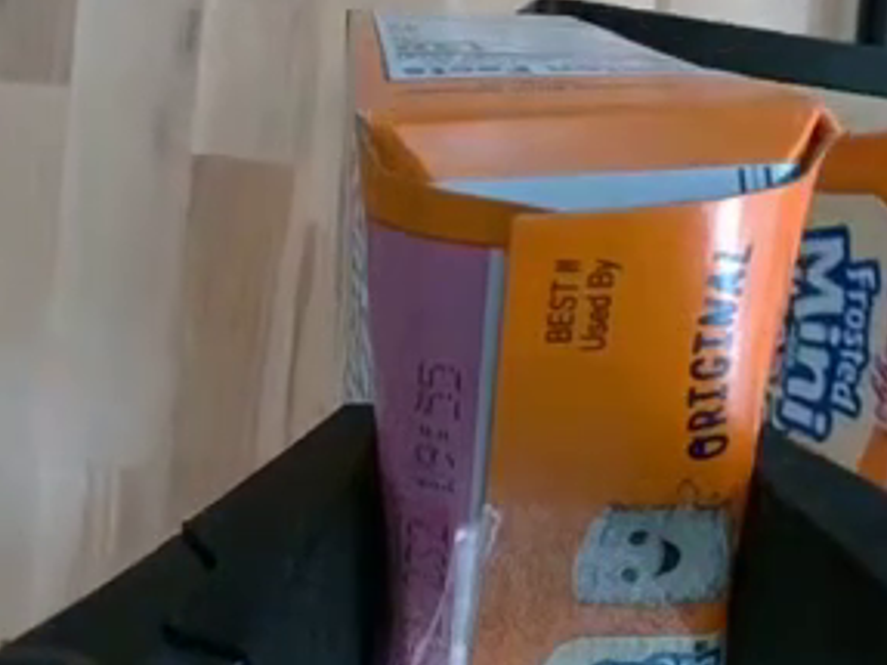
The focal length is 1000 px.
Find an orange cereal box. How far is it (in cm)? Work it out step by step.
Pixel: (585, 425)
Edges: (377, 407), (763, 409)
Size in the image = sqrt((763 - 377)^2 + (409 - 407)^2) = 386 px
Actual size: about 3.2 cm
Depth = focal length * actual size / size in the image = 1000 * 3.2 / 386 = 8.3 cm
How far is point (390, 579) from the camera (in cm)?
8.8
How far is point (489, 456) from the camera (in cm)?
8.1
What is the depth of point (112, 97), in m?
0.36
